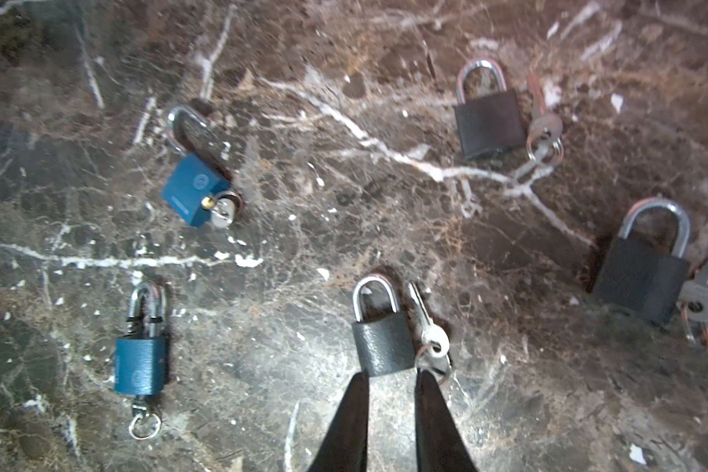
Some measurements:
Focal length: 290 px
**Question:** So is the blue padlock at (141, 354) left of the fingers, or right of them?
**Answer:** Left.

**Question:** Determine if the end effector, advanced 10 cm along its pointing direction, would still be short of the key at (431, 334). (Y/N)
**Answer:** N.

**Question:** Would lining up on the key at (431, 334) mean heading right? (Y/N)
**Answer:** Y.

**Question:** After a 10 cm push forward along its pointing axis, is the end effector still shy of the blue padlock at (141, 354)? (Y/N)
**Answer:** N.

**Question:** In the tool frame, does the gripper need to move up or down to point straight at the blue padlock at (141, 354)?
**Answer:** Down.

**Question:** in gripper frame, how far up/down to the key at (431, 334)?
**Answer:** 3.9 cm down.

